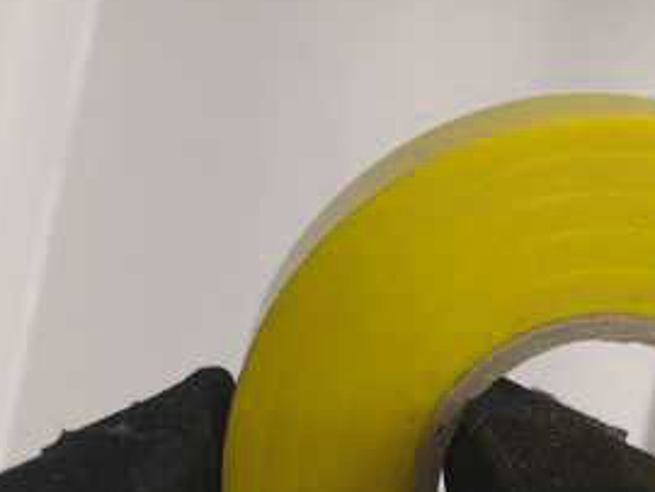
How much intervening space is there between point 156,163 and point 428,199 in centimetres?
26.3

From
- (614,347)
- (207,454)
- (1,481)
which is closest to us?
(1,481)

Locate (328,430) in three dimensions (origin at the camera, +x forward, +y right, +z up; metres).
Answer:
(0.142, 0.000, -0.017)

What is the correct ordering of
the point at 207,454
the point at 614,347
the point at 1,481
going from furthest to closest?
the point at 614,347 → the point at 207,454 → the point at 1,481

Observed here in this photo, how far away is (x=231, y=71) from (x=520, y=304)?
0.263m

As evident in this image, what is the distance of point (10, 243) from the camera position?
0.386m

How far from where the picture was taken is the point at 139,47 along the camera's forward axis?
394 millimetres

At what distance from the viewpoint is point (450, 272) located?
0.452 ft

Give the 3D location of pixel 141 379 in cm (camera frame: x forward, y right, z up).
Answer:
(39.2, -4.7, -3.4)

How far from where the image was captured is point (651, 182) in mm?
135

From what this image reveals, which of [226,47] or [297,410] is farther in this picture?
[226,47]

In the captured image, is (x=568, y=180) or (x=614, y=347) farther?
(x=614, y=347)

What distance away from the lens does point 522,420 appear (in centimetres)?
14.1

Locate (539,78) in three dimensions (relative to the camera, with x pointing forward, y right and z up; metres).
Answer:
(0.387, 0.053, 0.041)

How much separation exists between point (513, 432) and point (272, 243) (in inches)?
10.05

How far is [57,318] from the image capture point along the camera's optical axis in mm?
393

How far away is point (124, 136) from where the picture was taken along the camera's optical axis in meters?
0.394

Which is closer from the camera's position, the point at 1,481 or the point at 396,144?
the point at 1,481

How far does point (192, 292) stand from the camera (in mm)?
391

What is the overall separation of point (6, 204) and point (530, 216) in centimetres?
26.5

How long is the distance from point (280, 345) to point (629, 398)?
0.258m

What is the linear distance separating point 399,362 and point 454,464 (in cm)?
1.5

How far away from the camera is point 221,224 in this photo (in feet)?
1.284
